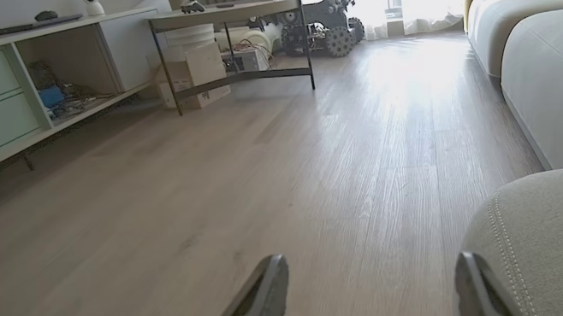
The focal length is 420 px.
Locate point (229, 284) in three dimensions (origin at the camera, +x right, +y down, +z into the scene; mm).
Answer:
(-111, 281, 957)

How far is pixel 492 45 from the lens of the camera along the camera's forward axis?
1.628 m

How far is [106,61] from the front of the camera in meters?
2.259

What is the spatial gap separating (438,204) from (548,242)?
745 millimetres

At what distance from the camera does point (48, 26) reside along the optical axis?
6.877 ft

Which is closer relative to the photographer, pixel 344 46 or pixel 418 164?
pixel 418 164

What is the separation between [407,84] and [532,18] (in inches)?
35.10

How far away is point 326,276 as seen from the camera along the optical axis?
90.5 centimetres

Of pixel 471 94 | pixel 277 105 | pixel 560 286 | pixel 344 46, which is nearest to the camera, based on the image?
pixel 560 286

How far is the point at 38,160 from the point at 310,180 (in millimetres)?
1416

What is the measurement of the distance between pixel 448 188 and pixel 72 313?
37.67 inches

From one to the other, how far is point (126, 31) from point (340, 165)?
1459 millimetres

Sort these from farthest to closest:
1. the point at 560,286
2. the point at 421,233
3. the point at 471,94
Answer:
the point at 471,94, the point at 421,233, the point at 560,286

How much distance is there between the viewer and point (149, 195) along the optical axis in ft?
5.016

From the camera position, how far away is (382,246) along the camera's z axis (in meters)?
0.953

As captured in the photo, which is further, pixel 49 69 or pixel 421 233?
pixel 49 69

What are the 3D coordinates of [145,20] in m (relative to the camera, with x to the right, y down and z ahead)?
(-0.684, -0.706, 2.481)

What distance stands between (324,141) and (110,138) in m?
1.152

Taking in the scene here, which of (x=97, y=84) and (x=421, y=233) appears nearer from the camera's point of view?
(x=421, y=233)

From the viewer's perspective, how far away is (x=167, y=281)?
103.4 centimetres

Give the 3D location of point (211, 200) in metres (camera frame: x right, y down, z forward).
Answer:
(-0.210, 0.136, 1.395)

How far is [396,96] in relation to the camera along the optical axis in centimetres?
203.0

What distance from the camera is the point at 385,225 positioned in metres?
1.026
